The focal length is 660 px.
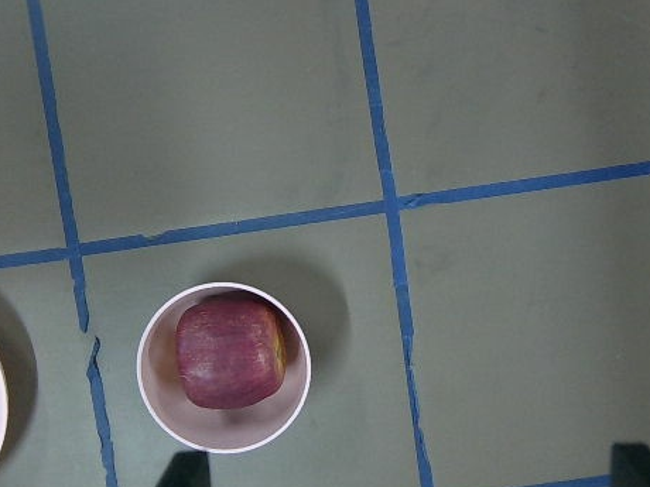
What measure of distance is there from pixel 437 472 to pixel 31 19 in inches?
18.32

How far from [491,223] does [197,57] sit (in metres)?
0.255

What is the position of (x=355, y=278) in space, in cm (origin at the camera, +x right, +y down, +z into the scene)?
(2.4, 2.7, 50.8)

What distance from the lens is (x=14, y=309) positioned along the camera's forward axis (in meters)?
0.520

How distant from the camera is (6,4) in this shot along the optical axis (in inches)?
19.37

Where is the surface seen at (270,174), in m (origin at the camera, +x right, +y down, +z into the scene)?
(-0.041, -0.053, 0.500)

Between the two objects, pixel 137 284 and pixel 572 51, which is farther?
pixel 137 284

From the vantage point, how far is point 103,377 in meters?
0.526

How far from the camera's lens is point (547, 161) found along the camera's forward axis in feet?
1.609

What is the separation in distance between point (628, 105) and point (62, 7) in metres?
0.429

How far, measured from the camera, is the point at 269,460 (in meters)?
0.529

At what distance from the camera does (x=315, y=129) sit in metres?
0.495

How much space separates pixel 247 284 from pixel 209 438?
0.116 meters

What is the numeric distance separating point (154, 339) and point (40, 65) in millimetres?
222

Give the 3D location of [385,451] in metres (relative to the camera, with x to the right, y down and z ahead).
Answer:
(0.048, 0.165, 0.523)

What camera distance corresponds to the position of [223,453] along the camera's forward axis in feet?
1.739

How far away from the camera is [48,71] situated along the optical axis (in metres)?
0.497

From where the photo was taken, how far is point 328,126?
49.4cm

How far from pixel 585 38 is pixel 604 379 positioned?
0.263 meters
